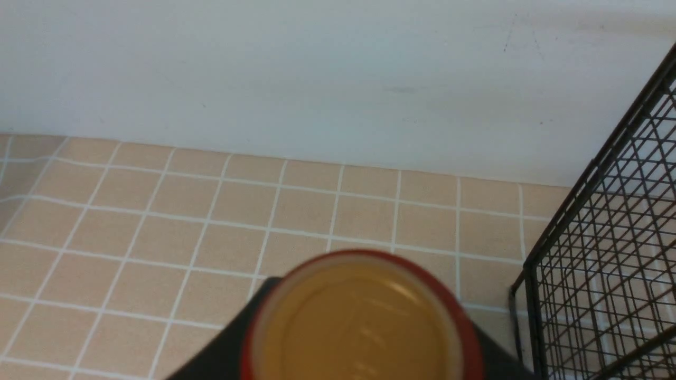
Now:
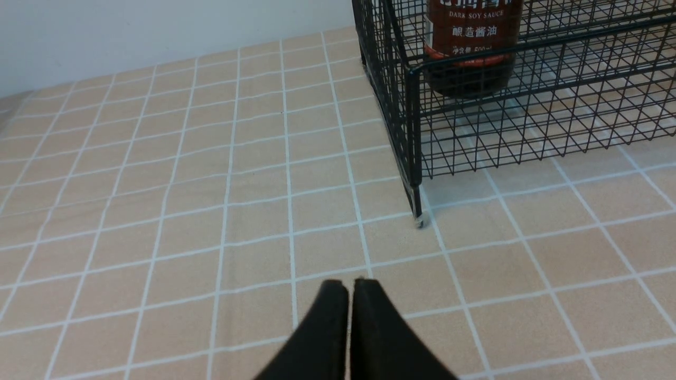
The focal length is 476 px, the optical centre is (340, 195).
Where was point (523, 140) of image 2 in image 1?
out of view
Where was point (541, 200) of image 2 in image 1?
out of view
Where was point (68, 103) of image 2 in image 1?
[103, 187]
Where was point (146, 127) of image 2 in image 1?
[192, 294]
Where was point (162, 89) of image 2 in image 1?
[228, 214]
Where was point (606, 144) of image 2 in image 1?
out of view
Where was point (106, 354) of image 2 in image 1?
out of view
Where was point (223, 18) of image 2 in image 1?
[333, 130]
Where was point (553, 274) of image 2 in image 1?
out of view
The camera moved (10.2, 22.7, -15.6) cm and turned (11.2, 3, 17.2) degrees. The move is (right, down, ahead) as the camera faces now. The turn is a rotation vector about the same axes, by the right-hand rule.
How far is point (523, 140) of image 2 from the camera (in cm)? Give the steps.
In image 1: out of view, so can't triangulate
Depth by eye ≈ 35.5 cm
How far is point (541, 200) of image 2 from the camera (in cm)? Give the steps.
In image 1: out of view, so can't triangulate
Depth by eye ≈ 32.5 cm
